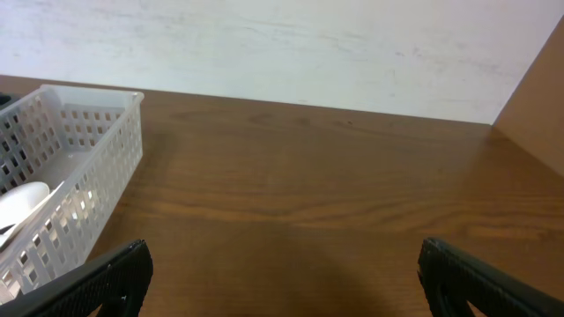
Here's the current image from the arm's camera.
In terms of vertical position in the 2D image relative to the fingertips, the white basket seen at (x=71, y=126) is further up.
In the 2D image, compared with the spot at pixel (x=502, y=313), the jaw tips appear higher.
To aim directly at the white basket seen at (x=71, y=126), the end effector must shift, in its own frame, down.
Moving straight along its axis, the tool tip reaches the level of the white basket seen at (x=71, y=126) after 280 mm.
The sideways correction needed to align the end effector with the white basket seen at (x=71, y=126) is 273 mm left.
